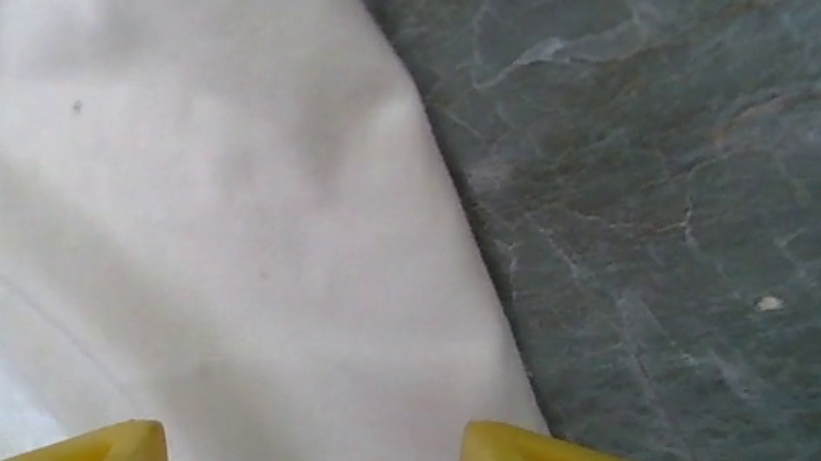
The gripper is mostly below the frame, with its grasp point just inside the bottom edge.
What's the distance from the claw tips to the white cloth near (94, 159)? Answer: 7.9 centimeters
